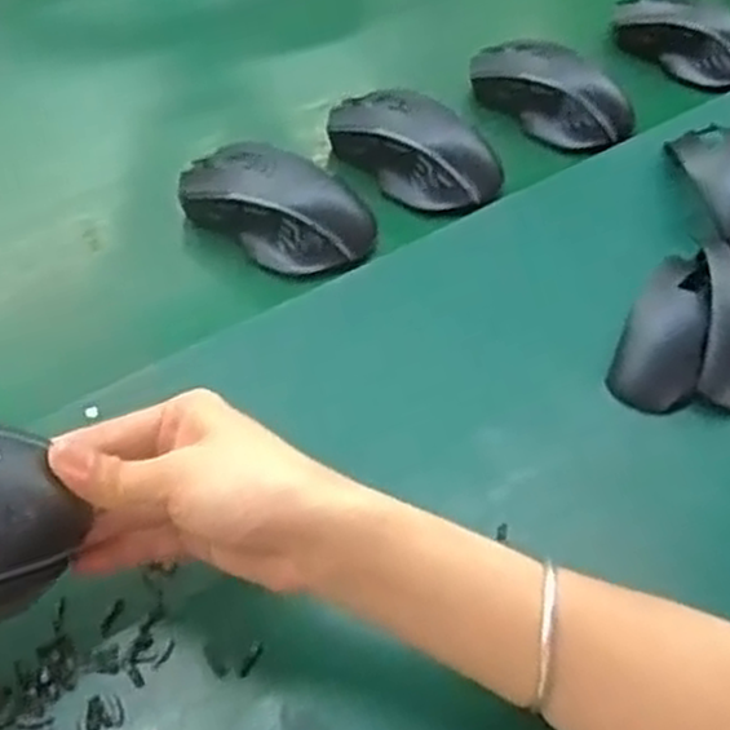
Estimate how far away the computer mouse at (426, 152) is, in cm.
62.3
